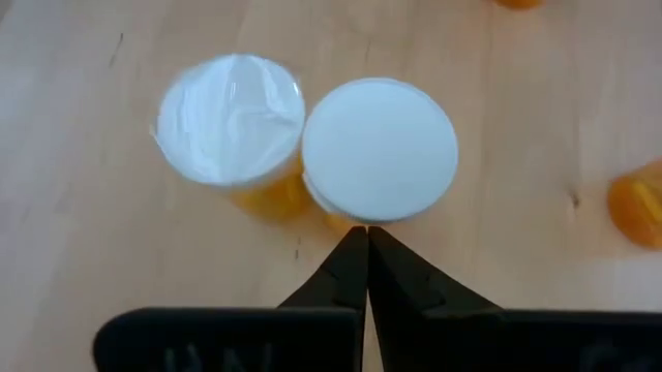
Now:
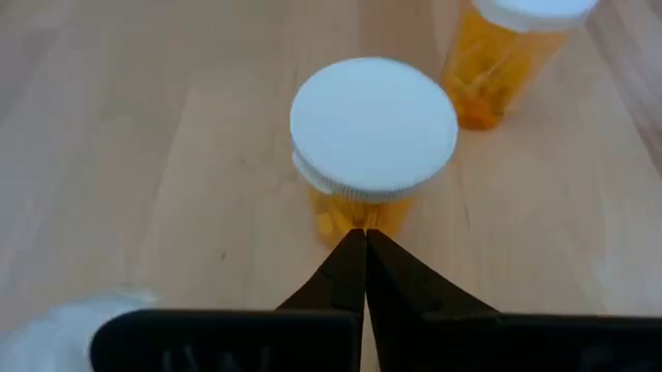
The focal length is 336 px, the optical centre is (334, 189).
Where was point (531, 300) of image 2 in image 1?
[515, 144]
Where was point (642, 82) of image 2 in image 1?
out of view
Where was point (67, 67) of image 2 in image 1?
out of view
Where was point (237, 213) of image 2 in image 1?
[298, 50]
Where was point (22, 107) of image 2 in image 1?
out of view
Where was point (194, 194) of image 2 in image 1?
[266, 32]
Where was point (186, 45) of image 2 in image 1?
out of view
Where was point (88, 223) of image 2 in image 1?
[185, 41]
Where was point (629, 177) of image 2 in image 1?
[630, 72]
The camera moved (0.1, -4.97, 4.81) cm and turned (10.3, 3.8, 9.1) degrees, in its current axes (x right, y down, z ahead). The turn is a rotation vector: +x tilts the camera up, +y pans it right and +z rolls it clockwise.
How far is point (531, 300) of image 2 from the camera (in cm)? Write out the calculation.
Same point in image 1: (515, 144)
Lens distortion: small
With the camera's turn undone = (515, 144) rotated by (-10.3, -3.8, -9.1) degrees = (481, 180)
Disparity in y = 180 − 300 = -120 px
Pixels from centre = 180 − 189 = -9 px
Depth = (focal length × move down − pixels from centre × move ahead) ÷ disparity = (336 × (-4.97) − (-9) × 4.81) ÷ (-120) = (-1669.92 − (-43.29)) ÷ (-120) = -1626.63 ÷ (-120) = 13.6 cm
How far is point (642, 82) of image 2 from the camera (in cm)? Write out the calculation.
Same point in image 1: out of view, so can't triangulate
Depth by eye ≈ 19.4 cm
